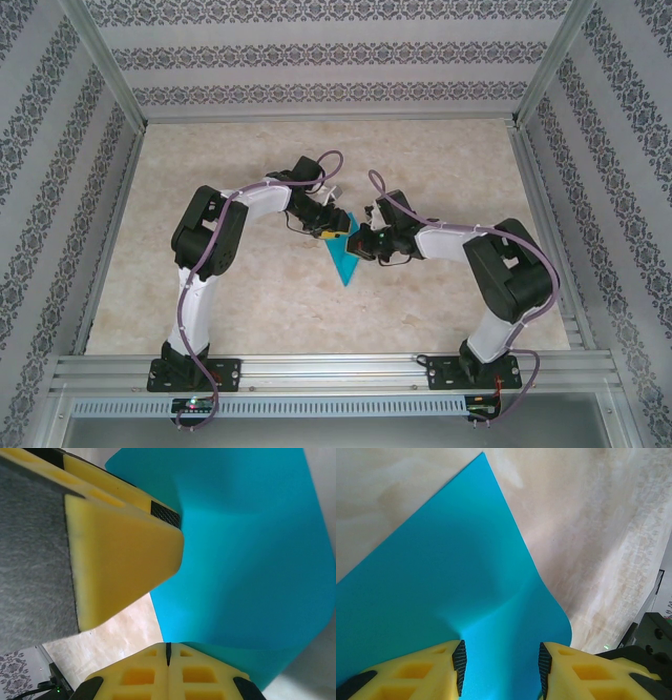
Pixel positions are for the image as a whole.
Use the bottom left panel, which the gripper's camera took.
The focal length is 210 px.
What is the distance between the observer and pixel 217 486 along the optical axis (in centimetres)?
8.7

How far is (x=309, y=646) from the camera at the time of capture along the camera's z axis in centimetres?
7.5

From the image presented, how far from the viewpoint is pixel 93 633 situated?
23.8 centimetres

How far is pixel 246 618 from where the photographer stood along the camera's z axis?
0.089 m

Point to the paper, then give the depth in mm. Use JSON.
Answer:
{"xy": [246, 553], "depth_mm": 84}

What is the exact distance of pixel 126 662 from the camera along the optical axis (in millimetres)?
72

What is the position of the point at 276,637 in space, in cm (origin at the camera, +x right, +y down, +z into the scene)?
(4.3, 2.4, 8.1)

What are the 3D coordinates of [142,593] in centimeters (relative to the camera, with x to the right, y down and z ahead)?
(-0.8, 0.5, 6.3)

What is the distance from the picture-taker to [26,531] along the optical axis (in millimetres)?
41

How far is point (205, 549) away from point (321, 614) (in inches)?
2.02

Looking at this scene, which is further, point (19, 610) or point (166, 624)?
point (166, 624)

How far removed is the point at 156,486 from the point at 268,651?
97mm

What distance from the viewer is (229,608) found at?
0.094 metres

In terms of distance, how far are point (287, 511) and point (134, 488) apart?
72 mm

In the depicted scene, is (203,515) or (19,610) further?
(203,515)

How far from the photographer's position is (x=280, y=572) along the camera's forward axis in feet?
0.249

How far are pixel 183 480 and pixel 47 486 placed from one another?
0.072 meters

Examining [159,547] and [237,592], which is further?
[237,592]
